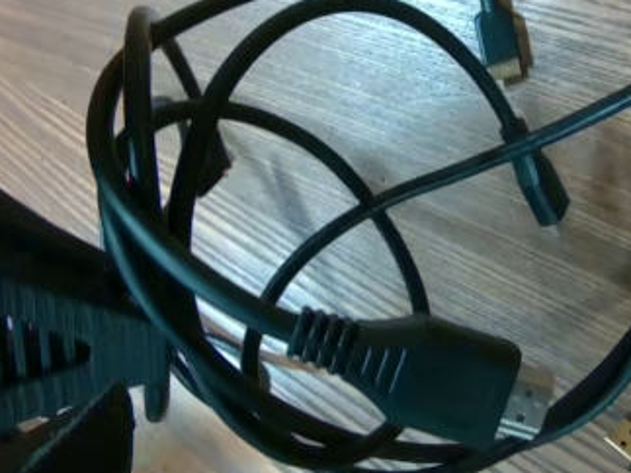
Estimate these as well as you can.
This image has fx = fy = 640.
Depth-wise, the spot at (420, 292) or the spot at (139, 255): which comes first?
the spot at (139, 255)
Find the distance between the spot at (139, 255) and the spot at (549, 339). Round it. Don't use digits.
seven inches
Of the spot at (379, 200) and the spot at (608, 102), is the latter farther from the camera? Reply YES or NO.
NO
